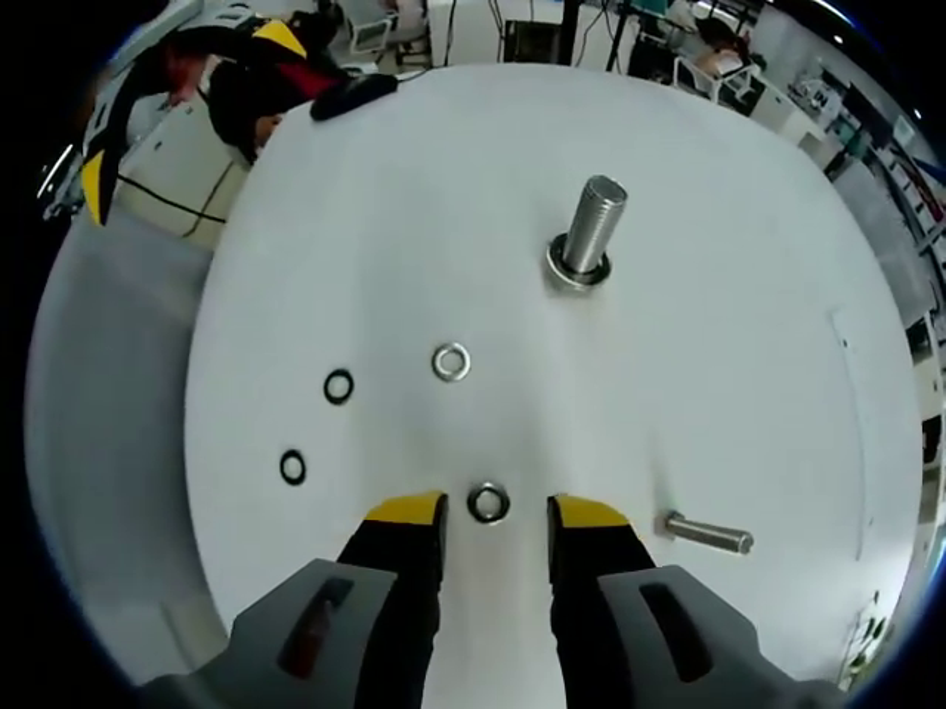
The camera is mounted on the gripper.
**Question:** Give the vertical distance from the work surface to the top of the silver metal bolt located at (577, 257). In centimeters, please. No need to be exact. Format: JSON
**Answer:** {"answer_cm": 7}

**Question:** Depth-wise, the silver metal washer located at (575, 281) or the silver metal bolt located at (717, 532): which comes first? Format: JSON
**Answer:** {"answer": "silver metal bolt"}

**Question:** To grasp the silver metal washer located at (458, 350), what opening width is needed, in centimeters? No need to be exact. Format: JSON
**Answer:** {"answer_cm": 2}

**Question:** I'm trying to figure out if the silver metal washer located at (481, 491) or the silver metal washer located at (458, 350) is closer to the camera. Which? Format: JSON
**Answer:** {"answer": "silver metal washer located at (481, 491)"}

